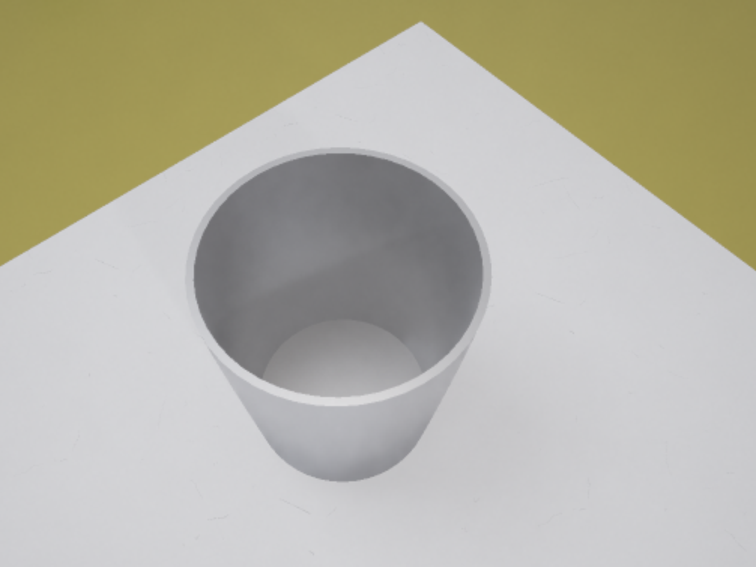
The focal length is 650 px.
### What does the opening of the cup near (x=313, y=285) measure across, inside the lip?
9.3 centimetres

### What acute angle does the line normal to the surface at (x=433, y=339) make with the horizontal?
4 deg

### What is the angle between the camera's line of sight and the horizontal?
58 deg

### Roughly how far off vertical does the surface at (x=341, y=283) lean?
4 deg

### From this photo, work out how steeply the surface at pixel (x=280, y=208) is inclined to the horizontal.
87 deg

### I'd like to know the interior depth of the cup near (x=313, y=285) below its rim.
11.1 centimetres

